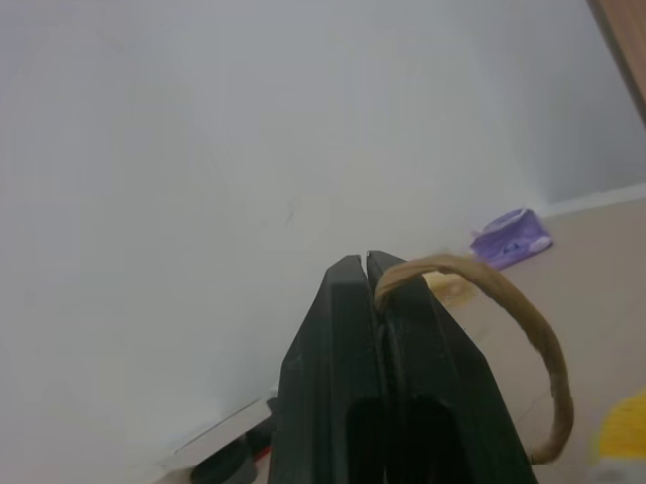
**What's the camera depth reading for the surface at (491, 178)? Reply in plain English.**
About 87.4 cm from the camera.

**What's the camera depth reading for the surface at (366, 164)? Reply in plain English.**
About 79.9 cm from the camera.

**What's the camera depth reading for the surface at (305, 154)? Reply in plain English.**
About 77.7 cm from the camera.

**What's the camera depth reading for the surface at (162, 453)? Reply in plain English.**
About 59.5 cm from the camera.

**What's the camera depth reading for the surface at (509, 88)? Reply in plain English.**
About 92.2 cm from the camera.

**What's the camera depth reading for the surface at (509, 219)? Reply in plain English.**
About 71.1 cm from the camera.

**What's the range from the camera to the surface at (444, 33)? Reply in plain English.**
Roughly 87.7 cm.

